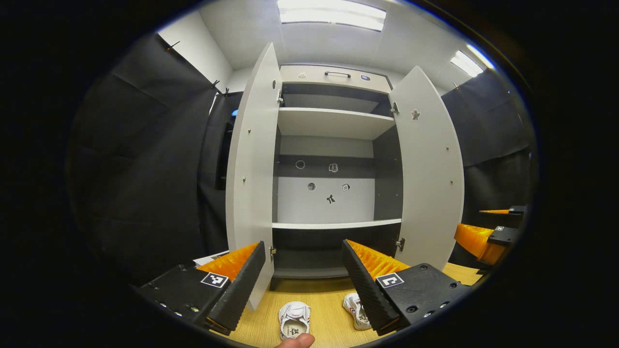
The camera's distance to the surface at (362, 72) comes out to 54.9 cm.
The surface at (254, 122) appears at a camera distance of 26.1 cm.
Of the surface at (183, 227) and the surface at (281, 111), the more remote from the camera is the surface at (183, 227).
